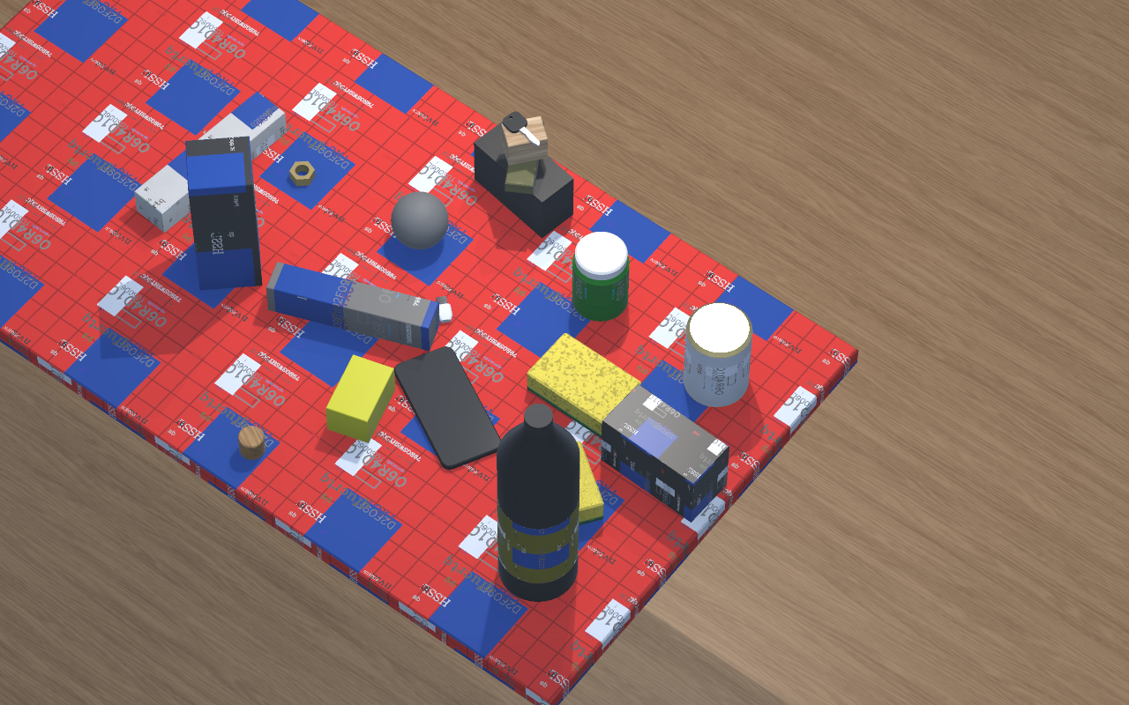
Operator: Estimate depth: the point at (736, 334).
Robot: The depth is 4.60 metres.
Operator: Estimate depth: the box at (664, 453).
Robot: The depth is 4.55 metres.
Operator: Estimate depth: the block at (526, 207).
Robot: The depth is 4.79 metres.
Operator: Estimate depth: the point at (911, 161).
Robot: The depth is 5.65 metres.
